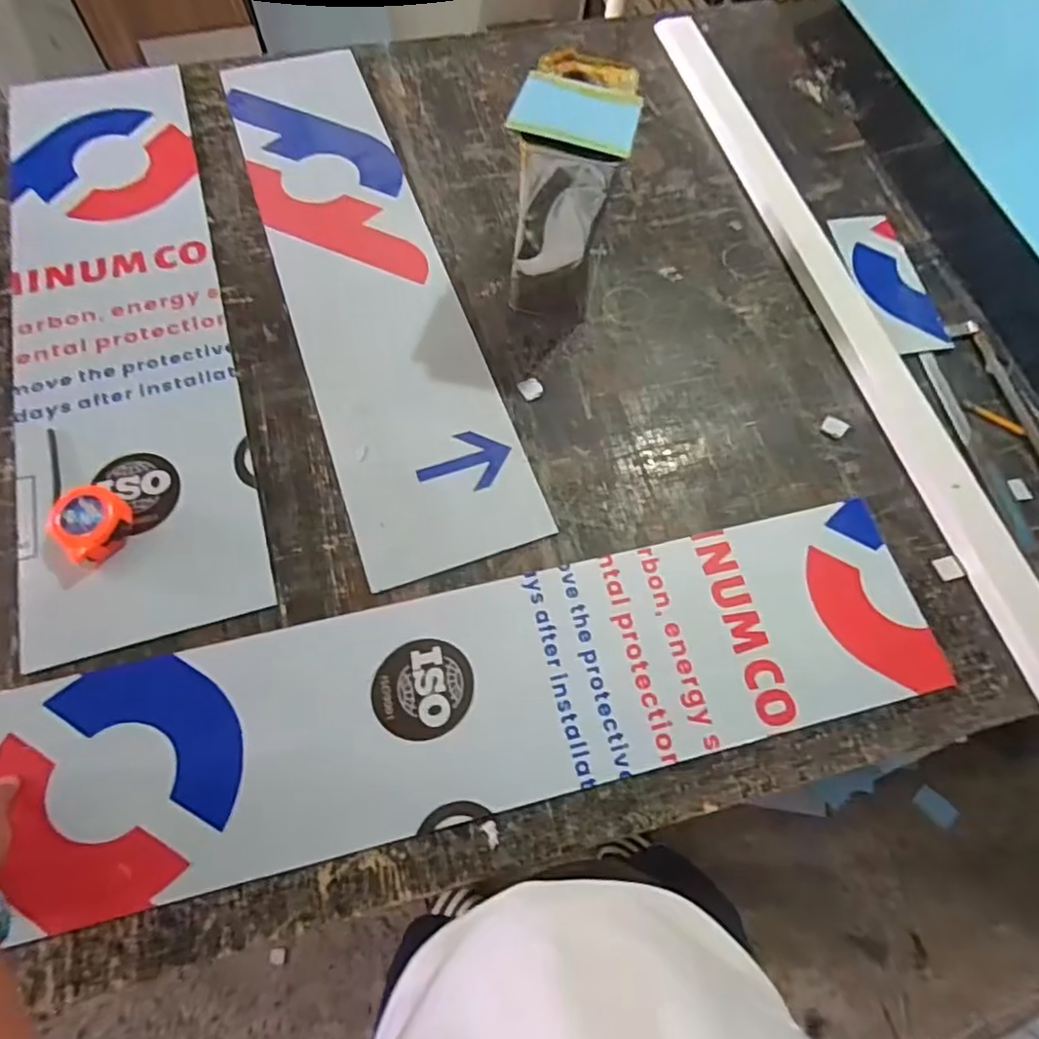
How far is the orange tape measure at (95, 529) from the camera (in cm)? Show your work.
Edge pixels: (47, 523), (132, 523)
Actual span ~ 8.9 cm
Span in the image = 132 - 47 = 85 px
Focal length ~ 630 px
Depth = focal length * actual span / span in the image = 630 * 8.9 / 85 = 66.0 cm
